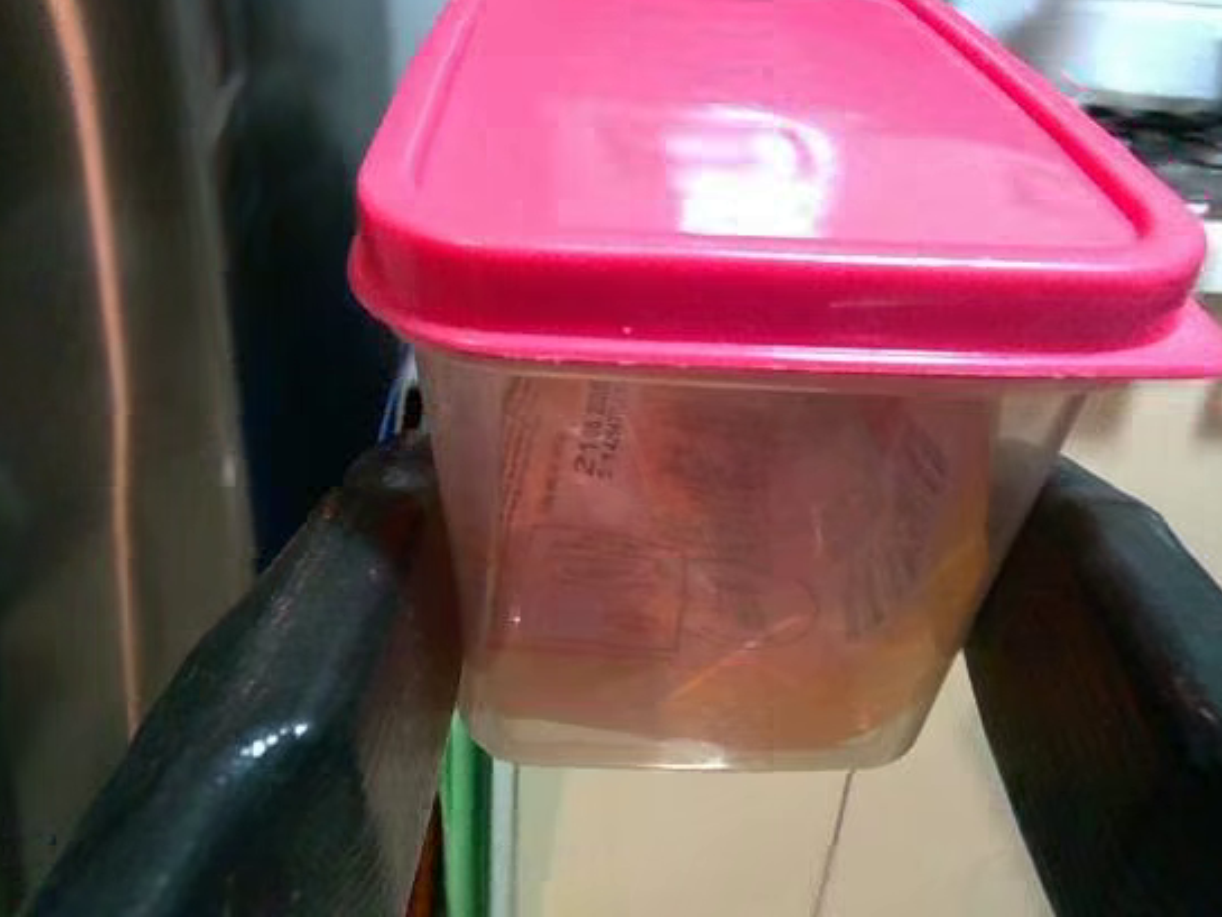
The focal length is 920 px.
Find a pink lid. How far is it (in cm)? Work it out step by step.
Position in the image: (653, 160)
Edges: (372, 146), (1162, 183)
Size in pixels = √((1162 − 372)² + (183 − 146)²) = 791 px
True size ≈ 6.2 cm
Distance from the camera = focal length × true size / size in pixels = 920 × 6.2 / 791 = 7.2 cm
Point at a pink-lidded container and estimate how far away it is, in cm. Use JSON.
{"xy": [761, 276], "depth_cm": 6.0}
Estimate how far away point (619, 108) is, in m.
0.085
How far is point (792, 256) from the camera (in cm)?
6.0
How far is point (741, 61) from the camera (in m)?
0.098
